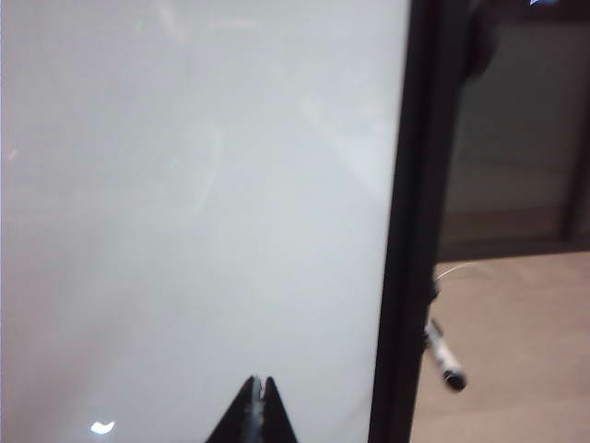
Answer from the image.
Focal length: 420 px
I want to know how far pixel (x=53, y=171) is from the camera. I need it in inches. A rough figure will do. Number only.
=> 11
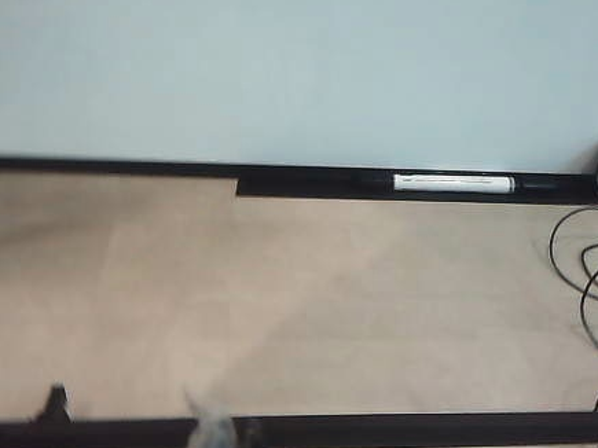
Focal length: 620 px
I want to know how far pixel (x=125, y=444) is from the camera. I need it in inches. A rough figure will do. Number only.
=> 31
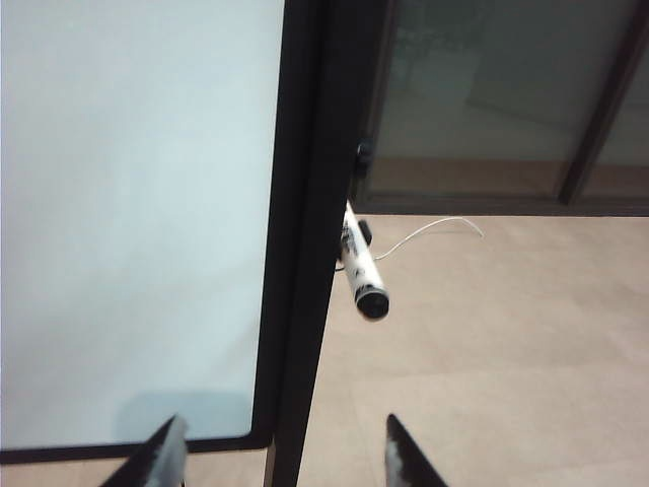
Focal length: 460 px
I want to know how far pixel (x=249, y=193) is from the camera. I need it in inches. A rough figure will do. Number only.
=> 9
